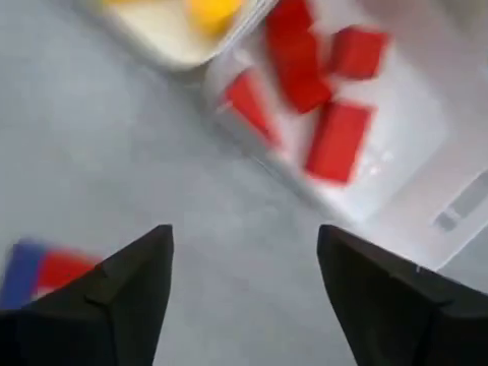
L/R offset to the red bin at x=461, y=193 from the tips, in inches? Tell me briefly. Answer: Maybe 6.5 in to the right.
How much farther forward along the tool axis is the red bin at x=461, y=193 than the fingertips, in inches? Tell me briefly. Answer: 4.8 in forward.
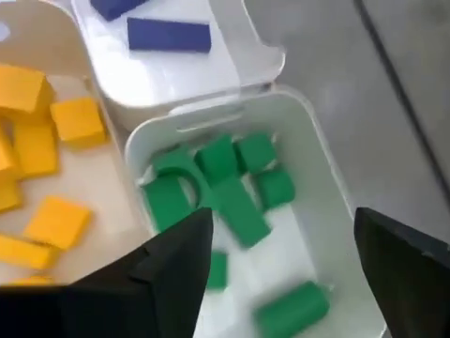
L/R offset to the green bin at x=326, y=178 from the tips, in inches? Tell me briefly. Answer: Maybe 1.7 in to the right.
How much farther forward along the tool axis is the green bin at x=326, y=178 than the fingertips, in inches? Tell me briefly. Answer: 4.9 in forward.
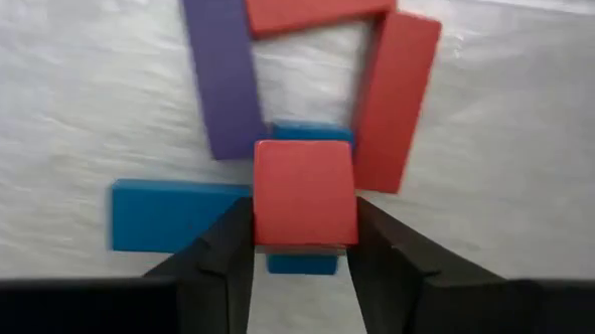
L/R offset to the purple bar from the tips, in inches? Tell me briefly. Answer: Maybe 1.3 in to the left.
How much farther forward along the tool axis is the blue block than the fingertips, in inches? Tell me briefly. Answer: 1.1 in forward.
